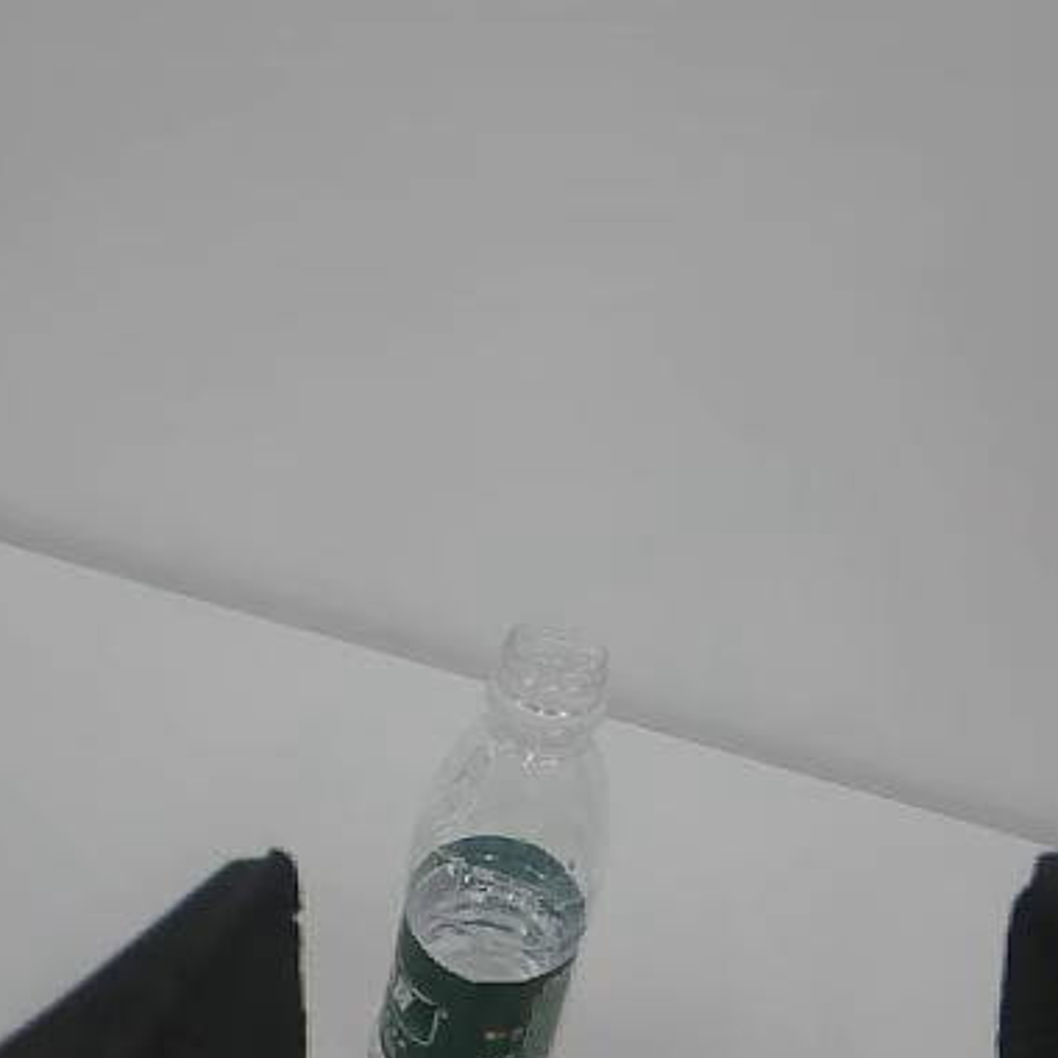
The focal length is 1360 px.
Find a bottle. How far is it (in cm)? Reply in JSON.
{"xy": [508, 836], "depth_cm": 38.5}
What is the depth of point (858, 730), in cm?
66.0
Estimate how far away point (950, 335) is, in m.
0.56
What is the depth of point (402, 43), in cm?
52.8
